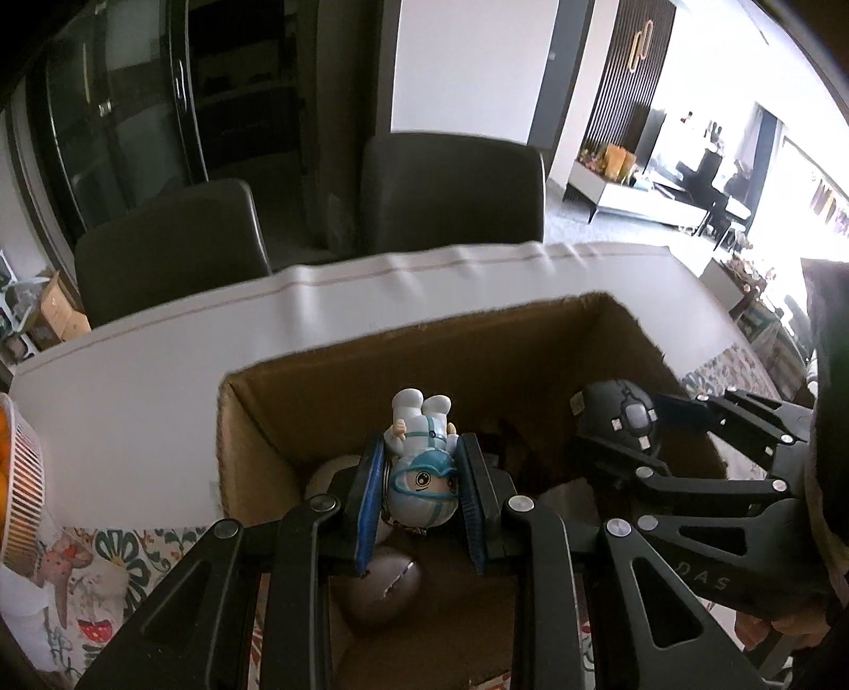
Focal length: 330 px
toward the small figurine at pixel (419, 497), the camera-relative depth direction for the cardboard box at pixel (511, 370): closer
For the small figurine versus the cardboard box at pixel (511, 370) in the camera frame, the vertical direction is down.
